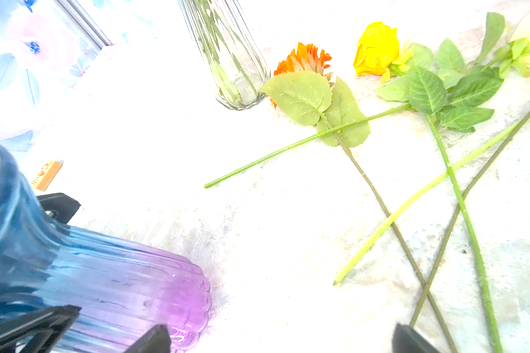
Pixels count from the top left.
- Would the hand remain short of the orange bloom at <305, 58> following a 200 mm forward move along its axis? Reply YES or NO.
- YES.
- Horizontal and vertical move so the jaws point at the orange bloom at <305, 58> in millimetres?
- Right by 26 mm; up by 109 mm.
